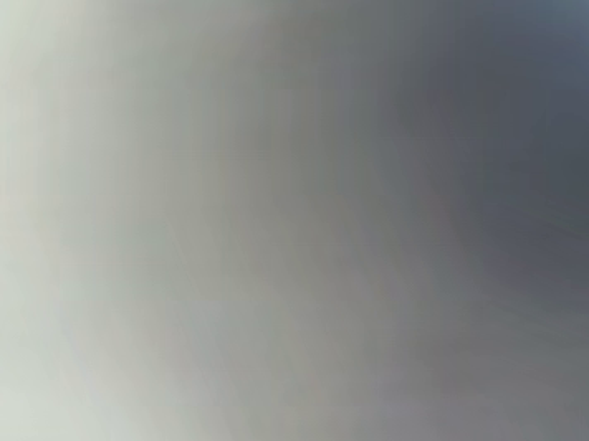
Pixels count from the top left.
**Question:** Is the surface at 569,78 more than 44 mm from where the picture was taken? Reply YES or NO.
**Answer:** YES

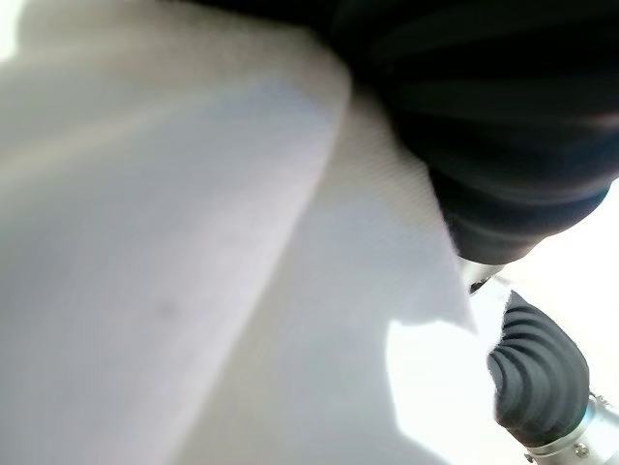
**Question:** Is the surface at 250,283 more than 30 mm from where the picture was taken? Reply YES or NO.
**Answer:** YES

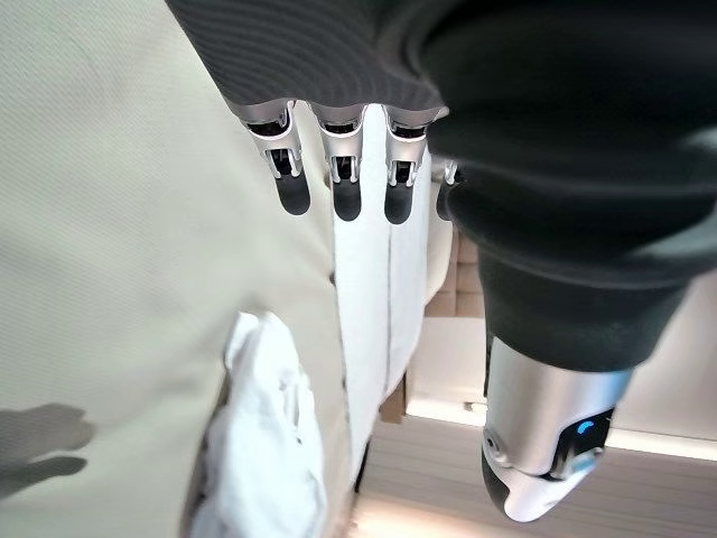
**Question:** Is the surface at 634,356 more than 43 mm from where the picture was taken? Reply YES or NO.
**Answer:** YES

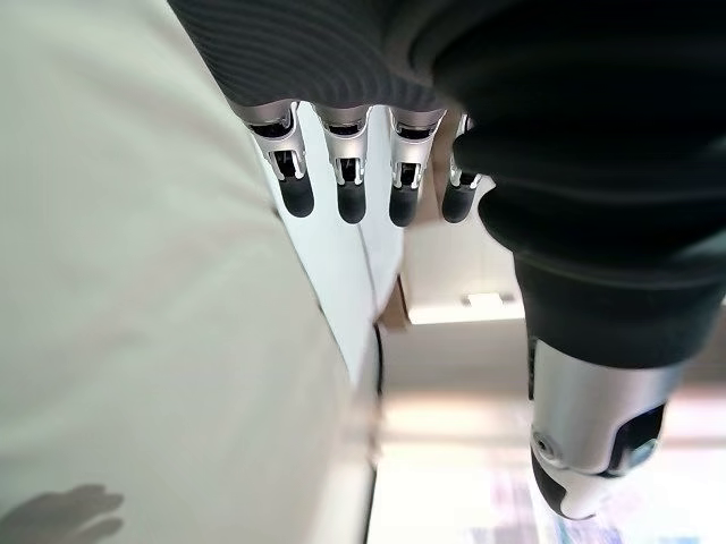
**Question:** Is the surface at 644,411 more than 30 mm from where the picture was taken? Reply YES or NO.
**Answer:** YES

